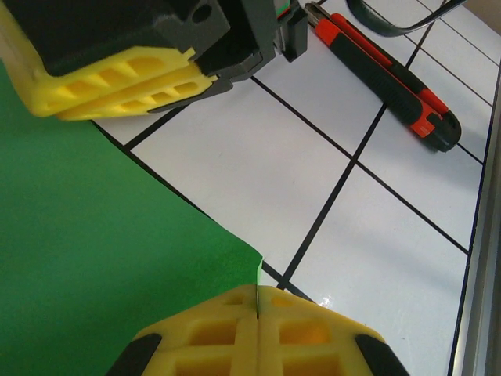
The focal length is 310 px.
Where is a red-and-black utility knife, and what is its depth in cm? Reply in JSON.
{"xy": [405, 95], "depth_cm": 23.5}
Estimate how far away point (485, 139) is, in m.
0.283
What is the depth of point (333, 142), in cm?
20.7
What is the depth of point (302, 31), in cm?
12.0
